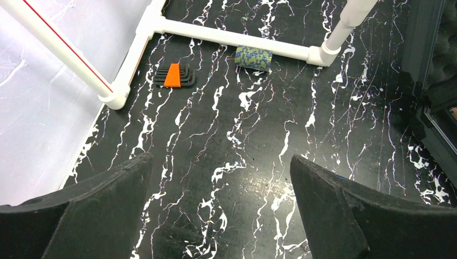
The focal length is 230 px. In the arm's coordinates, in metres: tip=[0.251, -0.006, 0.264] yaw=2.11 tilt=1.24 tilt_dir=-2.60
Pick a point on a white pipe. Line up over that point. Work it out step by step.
White pipe: at (37, 24)
Where the gripper would land: (224, 197)
Offset right in the image ≈ -0.187 m
Offset up in the image ≈ 0.149 m
Image right, in the arm's axes = (cos(yaw), sin(yaw)) = (cos(2.11), sin(2.11)) = (-0.513, 0.858)
Image up, in the arm's axes = (-sin(yaw), cos(yaw)) = (-0.858, -0.513)
Move = offset right × image right + offset up × image up = -0.187 × (-0.513, 0.858) + 0.149 × (-0.858, -0.513) = (-0.032, -0.237) m
Goal = tip + move = (0.251, -0.006) + (-0.032, -0.237) = (0.219, -0.243) m
Distance to move = √((-0.032)² + (-0.237)²) = 0.239 m
Lined up before the move (within 0.02 m)? 0.239 ≥ 0.02, so no
